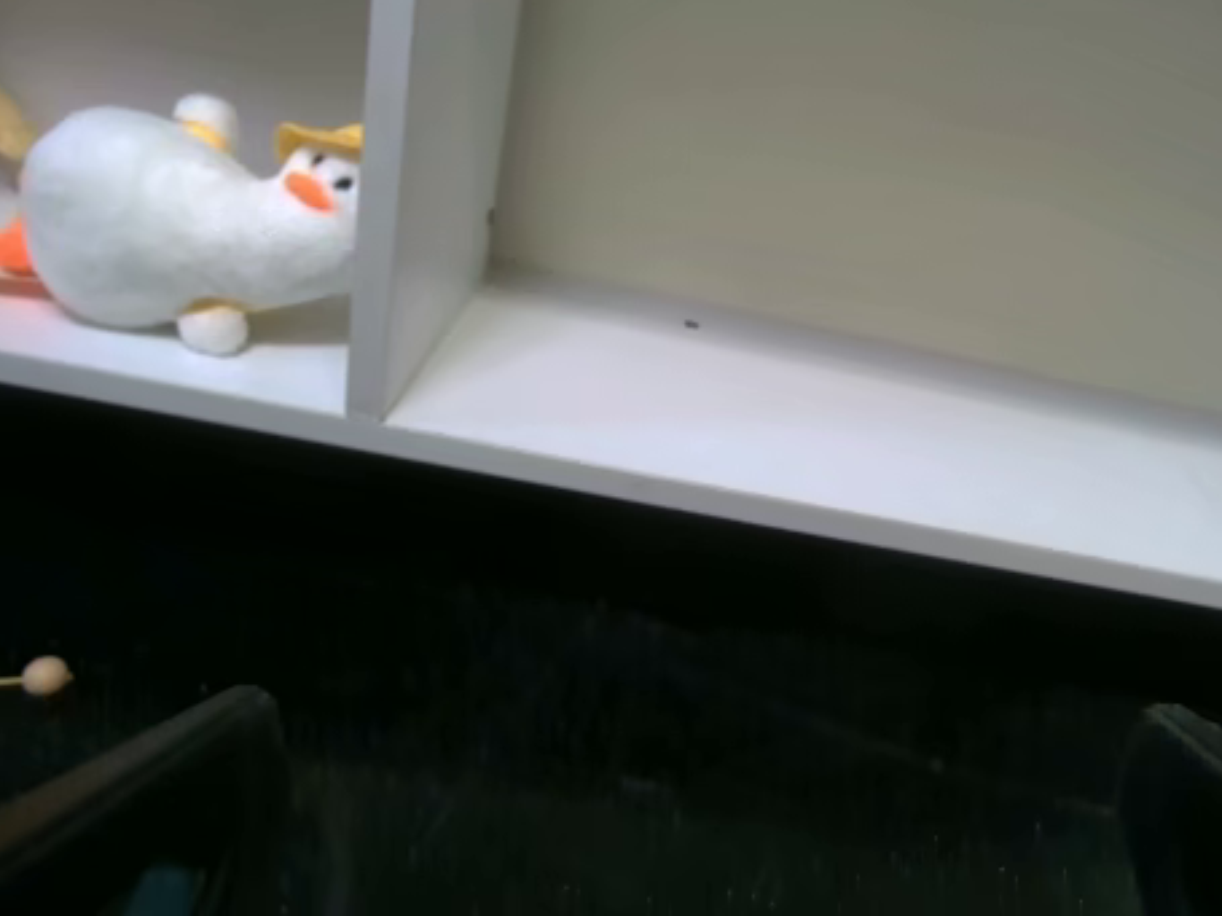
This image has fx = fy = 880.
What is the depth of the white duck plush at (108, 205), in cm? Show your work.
True span ≈ 6.8 cm
Endpoints: (86, 318), (128, 110)
Apparent span = √((128 - 86)² + (318 - 110)²) = 212 px
Distance = focal length × true span / apparent span = 880 × 6.8 / 212 = 28.2 cm
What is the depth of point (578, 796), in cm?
27.4
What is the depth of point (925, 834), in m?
0.288
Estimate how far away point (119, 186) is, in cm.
26.7
